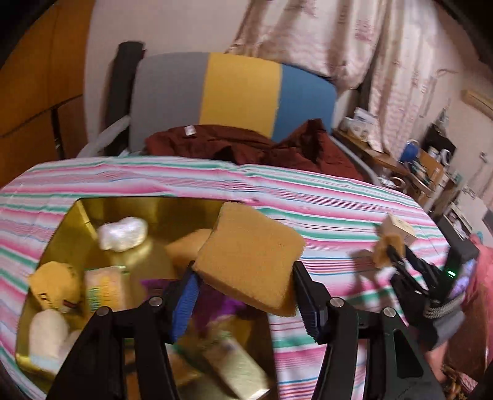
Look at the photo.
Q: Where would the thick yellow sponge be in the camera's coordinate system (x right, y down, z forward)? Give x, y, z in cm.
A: (0.3, 2.3, 10.5)
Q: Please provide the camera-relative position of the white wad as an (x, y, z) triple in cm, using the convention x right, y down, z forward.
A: (-16.1, 2.1, 21.3)
